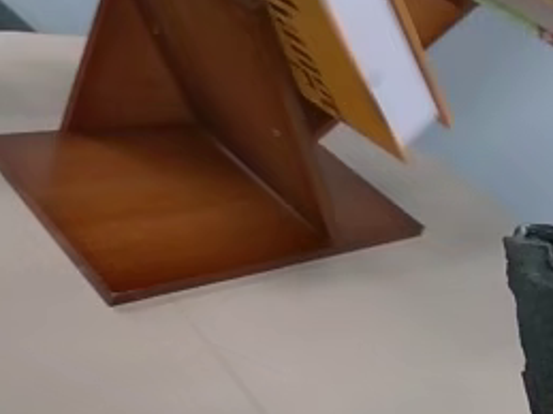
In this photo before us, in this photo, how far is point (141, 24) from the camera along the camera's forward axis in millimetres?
548

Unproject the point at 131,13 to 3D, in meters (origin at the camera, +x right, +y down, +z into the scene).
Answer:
(-0.095, -0.126, 0.537)

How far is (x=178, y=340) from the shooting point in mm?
439

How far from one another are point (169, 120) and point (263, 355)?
0.743 ft

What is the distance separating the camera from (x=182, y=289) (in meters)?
0.477

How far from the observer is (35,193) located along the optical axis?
48.9cm

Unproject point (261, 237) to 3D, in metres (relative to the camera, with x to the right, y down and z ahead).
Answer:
(-0.011, 0.019, 0.542)

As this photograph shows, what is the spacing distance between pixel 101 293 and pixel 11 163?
0.391 feet

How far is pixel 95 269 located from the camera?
450 millimetres

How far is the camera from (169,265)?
0.481 meters

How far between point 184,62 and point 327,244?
15.0cm

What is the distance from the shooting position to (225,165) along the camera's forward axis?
604 millimetres

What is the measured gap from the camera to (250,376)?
437 millimetres

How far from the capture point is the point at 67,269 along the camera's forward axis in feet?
1.478

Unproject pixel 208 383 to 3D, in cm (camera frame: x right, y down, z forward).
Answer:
(-3.5, 8.7, 42.1)
